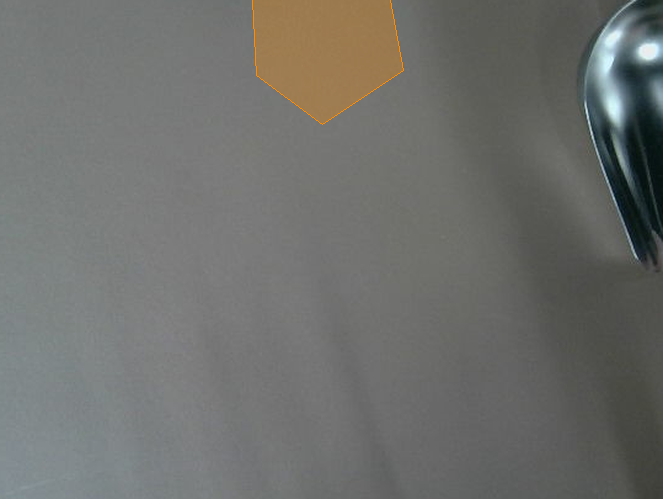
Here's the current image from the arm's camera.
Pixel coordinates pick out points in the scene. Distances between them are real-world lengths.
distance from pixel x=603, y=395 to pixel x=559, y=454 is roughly 4.2 cm
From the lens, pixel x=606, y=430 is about 32.0 cm away.
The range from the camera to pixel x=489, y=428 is 32.3 cm.
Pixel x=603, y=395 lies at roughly 32.1 cm from the camera.
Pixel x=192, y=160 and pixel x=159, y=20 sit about 8.7 cm from each other.
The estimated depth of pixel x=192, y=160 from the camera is 33.8 cm.
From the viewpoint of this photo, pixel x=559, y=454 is 32.1 cm away.
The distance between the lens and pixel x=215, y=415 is 32.9 cm.
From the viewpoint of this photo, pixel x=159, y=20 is 34.3 cm away.
